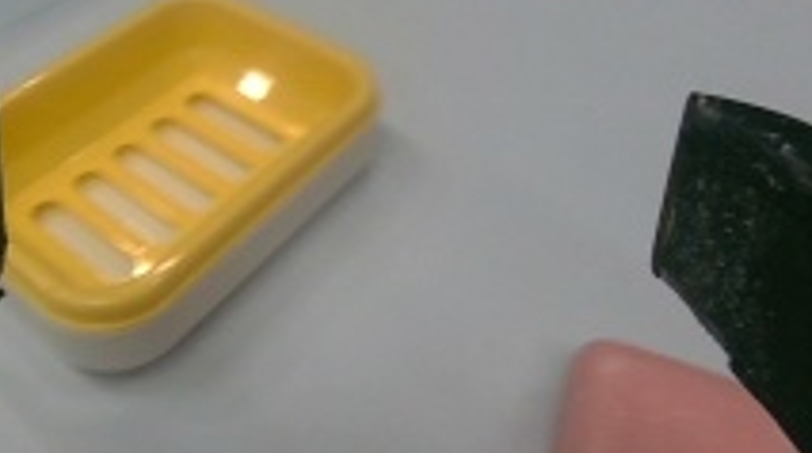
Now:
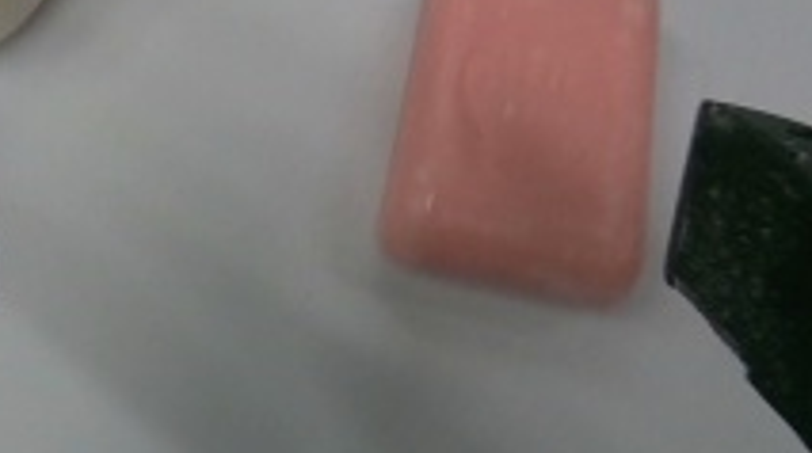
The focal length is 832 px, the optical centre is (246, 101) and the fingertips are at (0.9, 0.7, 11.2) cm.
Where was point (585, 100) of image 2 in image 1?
out of view
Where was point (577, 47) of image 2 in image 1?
out of view
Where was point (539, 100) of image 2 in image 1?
out of view
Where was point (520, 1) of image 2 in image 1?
[670, 412]
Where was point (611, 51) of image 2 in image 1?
out of view
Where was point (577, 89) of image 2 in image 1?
out of view
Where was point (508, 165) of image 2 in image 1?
out of view
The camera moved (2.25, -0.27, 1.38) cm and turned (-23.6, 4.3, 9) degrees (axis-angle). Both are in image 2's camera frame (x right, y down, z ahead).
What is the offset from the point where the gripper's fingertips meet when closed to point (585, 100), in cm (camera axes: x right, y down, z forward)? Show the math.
Match in image 1: out of view, so can't triangulate
Depth ≈ 18.0 cm
Right of the camera = (x - centre x) · depth / focal length = (585 - 246) · 18.0 / 832 = 7.3 cm
Down from the camera = (y - centre y) · depth / focal length = (100 - 101) · 18.0 / 832 = 0.0 cm
From the fingertips = (right, down, depth) - fingertips = (7.3, 0.0, 18.0) - (0.9, 0.7, 11.2) = (6.4, -0.7, 6.8) cm
Between the fingers? no
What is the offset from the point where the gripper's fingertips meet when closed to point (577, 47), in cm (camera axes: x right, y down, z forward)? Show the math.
Match in image 1: out of view, so can't triangulate
Depth ≈ 18.5 cm
Right of the camera = (x - centre x) · depth / focal length = (577 - 246) · 18.5 / 832 = 7.4 cm
Down from the camera = (y - centre y) · depth / focal length = (47 - 101) · 18.5 / 832 = -1.2 cm
From the fingertips = (right, down, depth) - fingertips = (7.4, -1.2, 18.5) - (0.9, 0.7, 11.2) = (6.5, -1.9, 7.3) cm
Between the fingers? no
